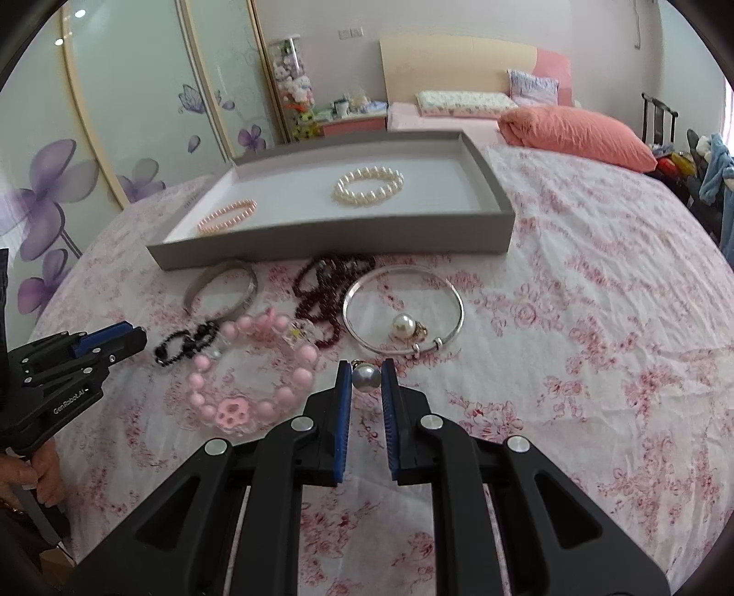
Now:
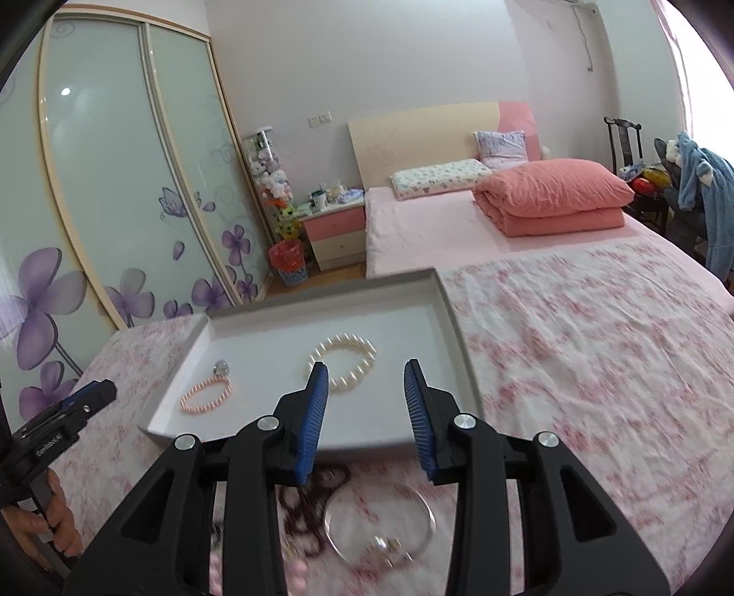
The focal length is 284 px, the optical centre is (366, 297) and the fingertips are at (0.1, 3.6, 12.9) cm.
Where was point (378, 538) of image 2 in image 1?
[405, 316]
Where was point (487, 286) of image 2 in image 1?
[509, 159]
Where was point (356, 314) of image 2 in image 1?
[381, 159]
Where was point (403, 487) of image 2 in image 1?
[430, 276]
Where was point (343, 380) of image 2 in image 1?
[373, 193]
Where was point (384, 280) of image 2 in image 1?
[409, 135]
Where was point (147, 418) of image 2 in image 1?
[163, 235]
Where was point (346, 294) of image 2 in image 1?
[370, 143]
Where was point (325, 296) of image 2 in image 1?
[350, 143]
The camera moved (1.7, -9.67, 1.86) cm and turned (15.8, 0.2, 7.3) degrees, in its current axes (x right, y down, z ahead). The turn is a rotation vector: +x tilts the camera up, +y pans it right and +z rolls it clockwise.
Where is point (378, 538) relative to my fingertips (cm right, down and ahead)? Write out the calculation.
Same point in image 1: (405, 316)
Lens distortion: too large to triangulate
Depth by eye ≈ 13.1 cm
Right of the camera ≈ 0.8 cm
Down from the camera ≈ 15.2 cm
Offset = (right, down, depth) - fingertips = (0.8, 15.2, 13.1) - (0.1, 3.6, 12.9) = (0.7, 11.6, 0.2) cm
Would the fingertips close on that exact spot? no
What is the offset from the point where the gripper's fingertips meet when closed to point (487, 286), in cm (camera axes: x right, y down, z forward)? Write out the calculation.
Same point in image 1: (509, 159)
Lens distortion: too large to triangulate
Depth by eye ≈ 31.9 cm
Right of the camera ≈ 14.6 cm
Down from the camera ≈ -1.4 cm
Offset = (right, down, depth) - fingertips = (14.6, -1.4, 31.9) - (0.1, 3.6, 12.9) = (14.5, -5.0, 19.0) cm
Would the fingertips close on that exact spot? no
